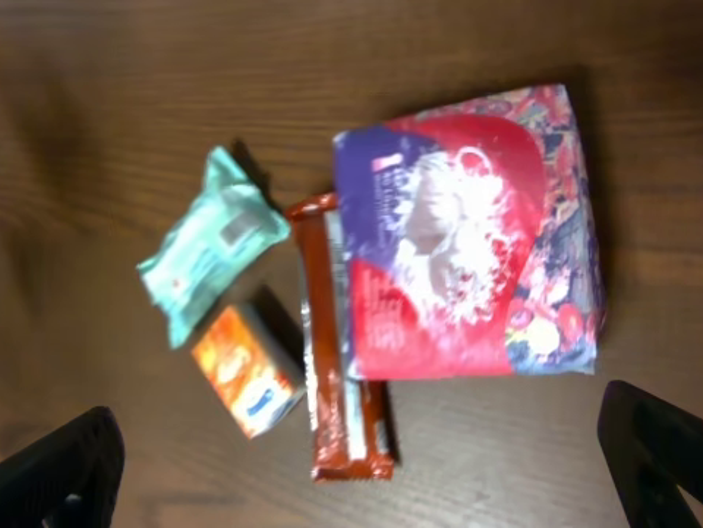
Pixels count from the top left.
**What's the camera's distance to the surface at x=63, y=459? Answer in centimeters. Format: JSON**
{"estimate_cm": 7.6}

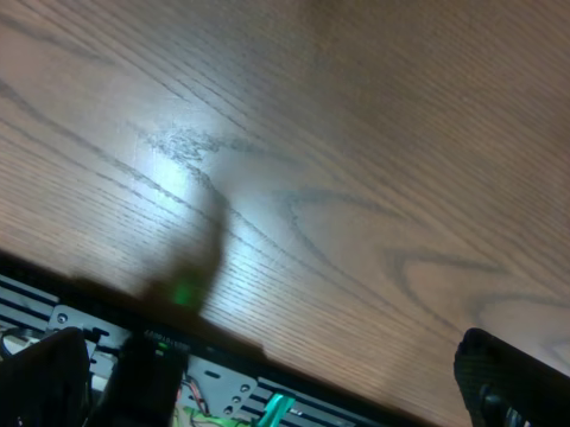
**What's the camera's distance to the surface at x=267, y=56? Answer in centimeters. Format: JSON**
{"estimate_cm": 26.7}

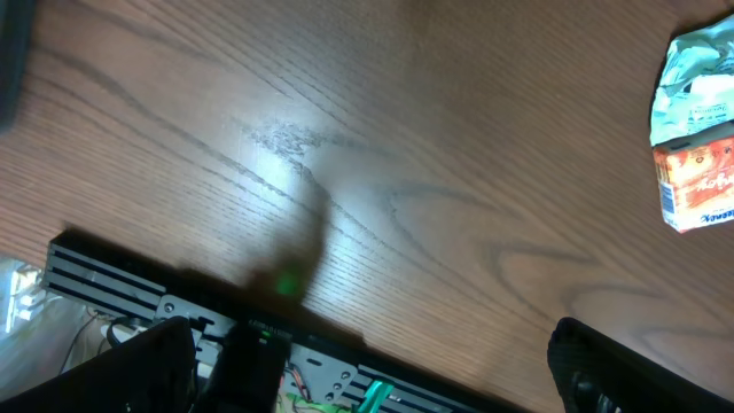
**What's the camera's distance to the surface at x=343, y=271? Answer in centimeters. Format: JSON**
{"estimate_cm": 35.4}

